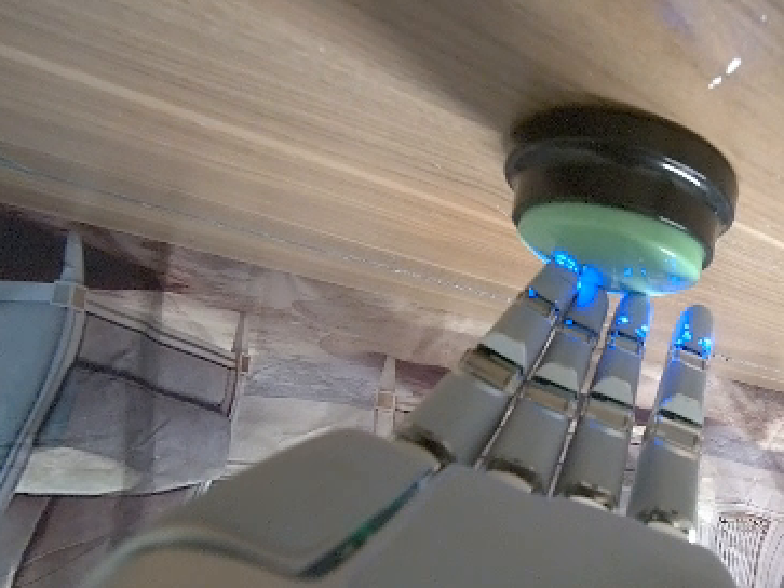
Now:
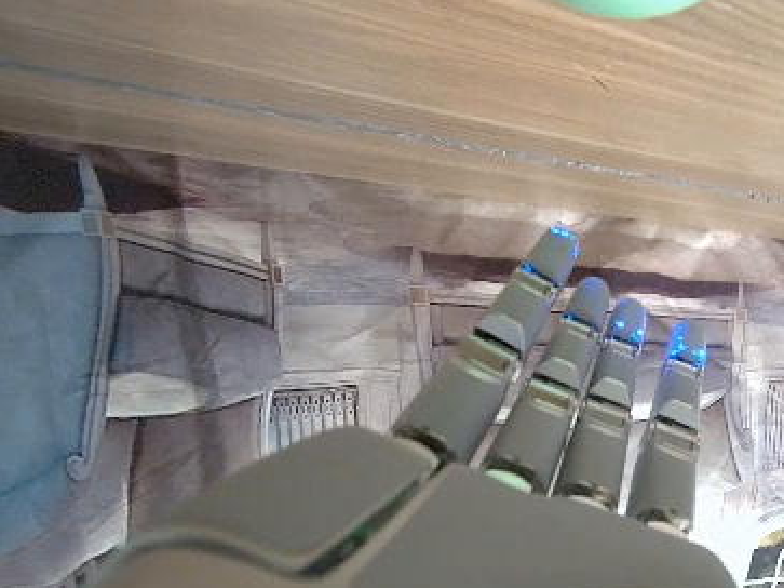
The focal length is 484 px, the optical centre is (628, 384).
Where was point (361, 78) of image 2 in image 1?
[373, 239]
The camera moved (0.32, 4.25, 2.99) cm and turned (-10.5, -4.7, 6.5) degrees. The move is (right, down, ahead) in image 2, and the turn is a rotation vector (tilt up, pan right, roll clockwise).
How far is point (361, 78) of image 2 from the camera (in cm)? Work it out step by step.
In image 1: (373, 239)
Lens distortion: small, but non-square pixels can throw off triangulation
Estimated depth ≈ 31.9 cm
